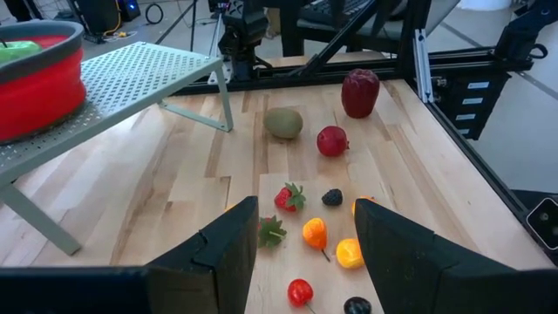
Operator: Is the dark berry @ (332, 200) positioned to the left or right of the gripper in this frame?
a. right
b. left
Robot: a
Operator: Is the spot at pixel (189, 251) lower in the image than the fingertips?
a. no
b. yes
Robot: b
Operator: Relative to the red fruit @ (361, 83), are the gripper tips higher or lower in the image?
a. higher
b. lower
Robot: b
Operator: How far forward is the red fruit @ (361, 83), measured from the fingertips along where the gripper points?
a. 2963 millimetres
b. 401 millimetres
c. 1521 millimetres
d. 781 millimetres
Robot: b
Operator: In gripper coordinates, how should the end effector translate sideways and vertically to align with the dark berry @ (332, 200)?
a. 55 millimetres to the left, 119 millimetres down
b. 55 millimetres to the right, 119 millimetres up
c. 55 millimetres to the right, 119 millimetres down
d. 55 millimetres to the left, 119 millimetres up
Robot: c
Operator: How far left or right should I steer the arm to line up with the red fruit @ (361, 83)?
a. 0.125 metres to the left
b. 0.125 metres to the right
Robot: b
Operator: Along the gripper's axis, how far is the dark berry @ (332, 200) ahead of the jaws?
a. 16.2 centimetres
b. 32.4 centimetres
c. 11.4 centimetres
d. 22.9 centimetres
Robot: d
